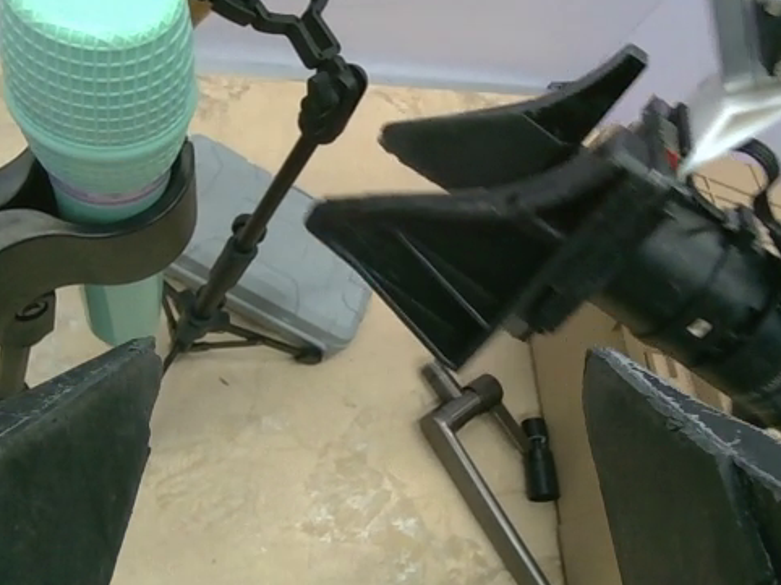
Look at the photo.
**If someone blew on the microphone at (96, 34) from the side facing the middle of the photo, which way would it drift in the image, right or left?**
left

**To put the microphone at the image centre by sliding the object itself, should it move left or right?**
right

